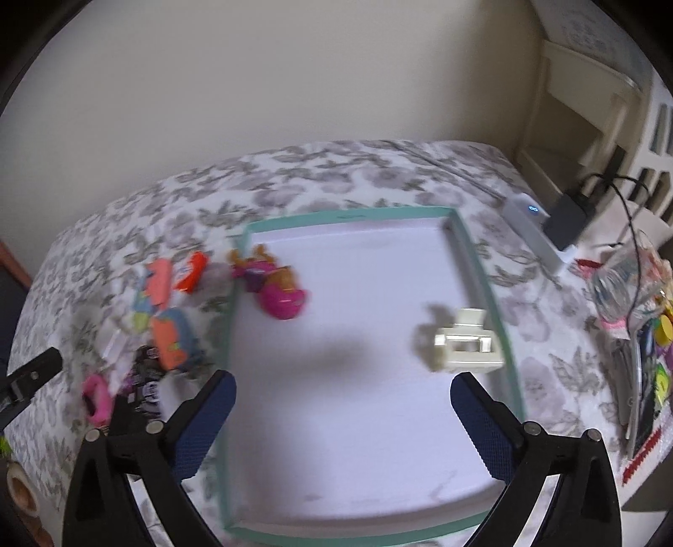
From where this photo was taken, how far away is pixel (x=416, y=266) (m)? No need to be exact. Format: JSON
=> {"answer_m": 0.25}
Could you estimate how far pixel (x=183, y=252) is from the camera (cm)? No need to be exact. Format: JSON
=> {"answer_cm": 29}
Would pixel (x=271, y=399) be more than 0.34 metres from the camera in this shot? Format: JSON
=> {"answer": false}
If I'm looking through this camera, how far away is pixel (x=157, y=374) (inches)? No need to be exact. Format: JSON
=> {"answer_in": 8}
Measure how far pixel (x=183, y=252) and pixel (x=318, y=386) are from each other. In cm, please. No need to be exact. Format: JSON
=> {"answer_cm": 25}
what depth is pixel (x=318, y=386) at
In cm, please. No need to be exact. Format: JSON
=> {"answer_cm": 20}
